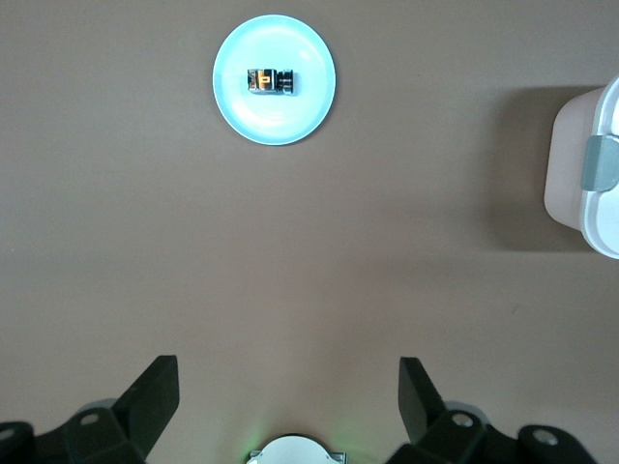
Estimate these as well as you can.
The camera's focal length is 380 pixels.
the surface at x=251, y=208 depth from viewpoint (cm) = 62
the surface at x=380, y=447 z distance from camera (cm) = 71
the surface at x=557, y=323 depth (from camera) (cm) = 64
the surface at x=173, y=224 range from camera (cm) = 63
